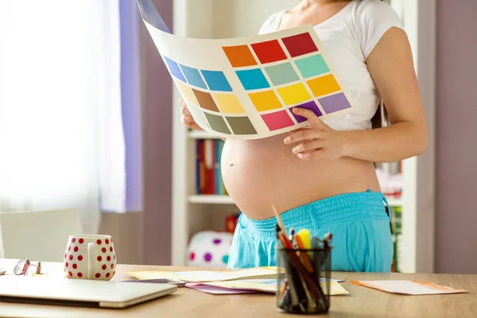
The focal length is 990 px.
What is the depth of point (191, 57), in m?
1.890
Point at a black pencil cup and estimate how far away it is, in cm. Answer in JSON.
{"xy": [304, 281], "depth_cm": 156.2}
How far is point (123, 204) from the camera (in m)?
3.763
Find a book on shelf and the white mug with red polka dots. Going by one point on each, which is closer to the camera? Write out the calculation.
Book on shelf: pixel (209, 167), depth ≈ 395.4 cm
White mug with red polka dots: pixel (90, 257), depth ≈ 180.3 cm
Compare the depths: 180.3 < 395.4
Answer: white mug with red polka dots
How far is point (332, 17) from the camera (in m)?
2.230
